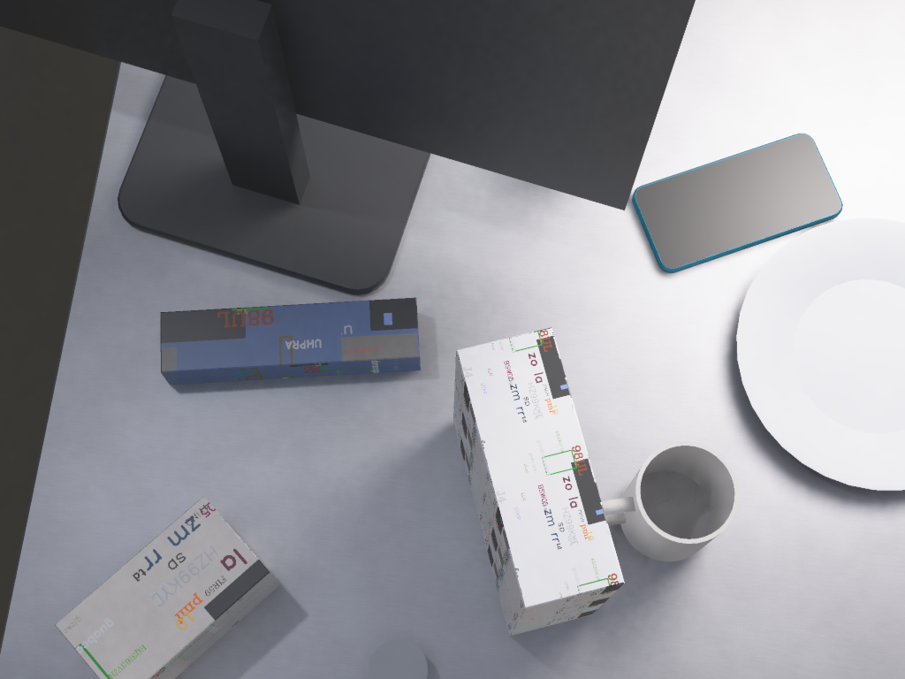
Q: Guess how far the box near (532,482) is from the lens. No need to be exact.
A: approx. 886 millimeters
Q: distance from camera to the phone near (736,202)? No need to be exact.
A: approx. 1140 millimeters
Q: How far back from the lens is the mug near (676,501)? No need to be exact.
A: approx. 1080 millimeters
